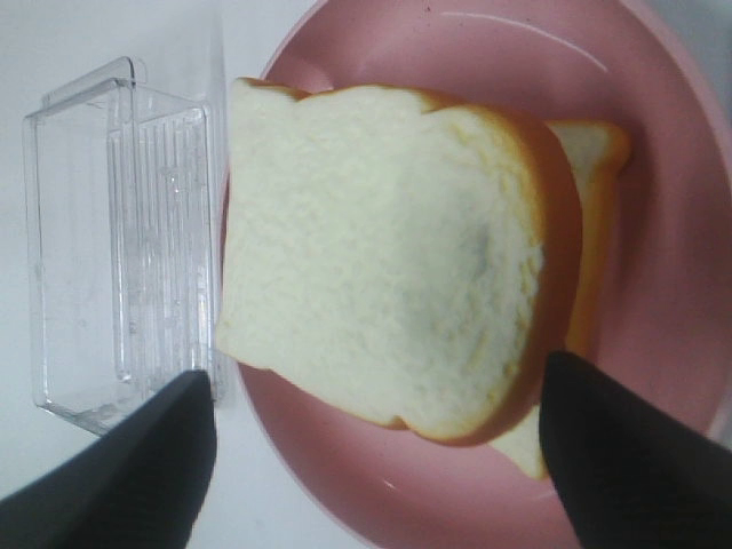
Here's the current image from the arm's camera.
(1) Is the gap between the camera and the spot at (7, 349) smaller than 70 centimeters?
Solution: yes
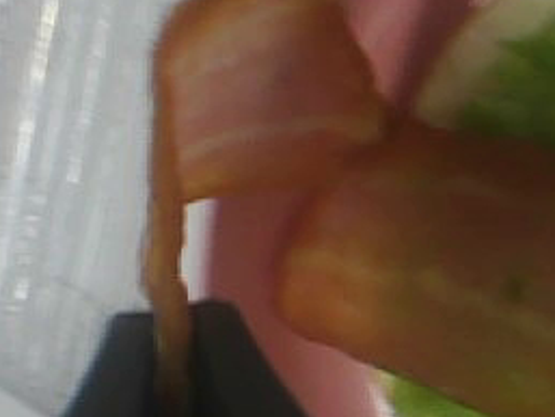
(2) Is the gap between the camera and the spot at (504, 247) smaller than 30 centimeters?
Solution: yes
